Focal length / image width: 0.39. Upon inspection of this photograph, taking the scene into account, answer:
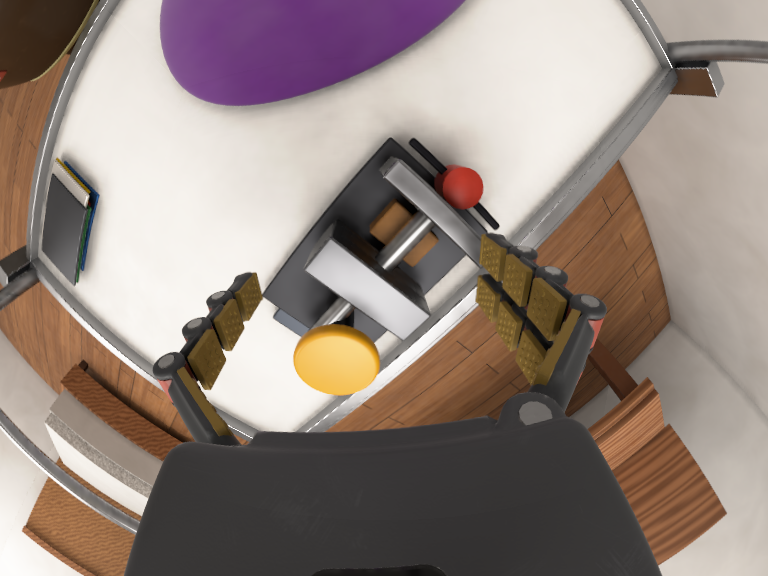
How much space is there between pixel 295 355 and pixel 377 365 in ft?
0.18

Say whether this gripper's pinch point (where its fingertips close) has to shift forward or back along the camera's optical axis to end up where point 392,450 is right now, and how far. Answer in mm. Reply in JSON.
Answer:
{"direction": "back", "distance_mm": 121}

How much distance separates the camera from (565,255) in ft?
3.95

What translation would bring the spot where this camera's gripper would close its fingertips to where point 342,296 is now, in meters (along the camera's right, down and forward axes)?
(-0.019, 0.012, 0.026)

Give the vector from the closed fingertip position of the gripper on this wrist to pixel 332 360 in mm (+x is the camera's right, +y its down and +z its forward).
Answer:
(-25, 54, 20)

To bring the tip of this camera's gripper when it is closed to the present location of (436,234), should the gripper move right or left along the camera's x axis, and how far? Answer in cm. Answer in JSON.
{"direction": "right", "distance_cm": 5.0}

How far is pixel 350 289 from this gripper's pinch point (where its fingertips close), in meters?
0.03

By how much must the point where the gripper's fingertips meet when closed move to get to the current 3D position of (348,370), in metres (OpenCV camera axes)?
(-0.015, 0.062, 0.025)

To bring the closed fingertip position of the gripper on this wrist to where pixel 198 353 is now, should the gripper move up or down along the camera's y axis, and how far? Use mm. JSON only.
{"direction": "down", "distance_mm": 32}

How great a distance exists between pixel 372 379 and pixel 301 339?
5.6 centimetres

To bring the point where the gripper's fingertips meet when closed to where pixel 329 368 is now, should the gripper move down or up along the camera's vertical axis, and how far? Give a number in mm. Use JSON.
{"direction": "down", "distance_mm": 61}

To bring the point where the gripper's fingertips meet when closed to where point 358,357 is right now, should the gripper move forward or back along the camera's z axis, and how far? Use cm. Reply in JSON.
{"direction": "forward", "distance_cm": 2.0}

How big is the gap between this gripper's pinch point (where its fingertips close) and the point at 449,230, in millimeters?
58

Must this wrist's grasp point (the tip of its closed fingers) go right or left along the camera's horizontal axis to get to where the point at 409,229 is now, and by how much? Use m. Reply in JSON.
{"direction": "right", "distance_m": 0.026}

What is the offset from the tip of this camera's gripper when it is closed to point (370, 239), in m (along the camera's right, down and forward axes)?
(-0.002, -0.031, 0.059)

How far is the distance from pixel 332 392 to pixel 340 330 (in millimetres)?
55

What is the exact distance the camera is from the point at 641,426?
0.77 m

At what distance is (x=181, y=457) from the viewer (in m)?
0.04

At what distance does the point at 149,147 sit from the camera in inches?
7.20

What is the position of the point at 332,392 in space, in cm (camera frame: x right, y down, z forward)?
(-3.7, 7.6, 20.3)
